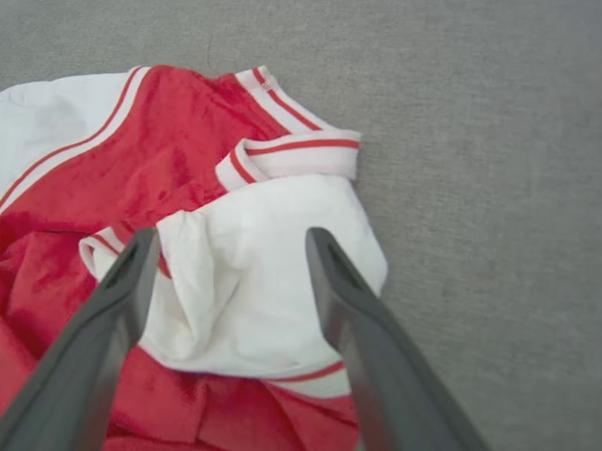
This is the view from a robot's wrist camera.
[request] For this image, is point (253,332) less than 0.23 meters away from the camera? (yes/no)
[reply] yes
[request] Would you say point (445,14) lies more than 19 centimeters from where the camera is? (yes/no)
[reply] yes
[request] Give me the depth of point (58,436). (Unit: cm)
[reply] Close to 5.2 centimeters.
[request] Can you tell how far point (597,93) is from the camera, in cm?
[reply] I'd say 20.8 centimeters.
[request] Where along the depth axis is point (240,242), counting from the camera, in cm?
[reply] 14.5 centimeters, roughly.
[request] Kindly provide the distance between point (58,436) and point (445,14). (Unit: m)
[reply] Roughly 0.278 meters in a straight line.
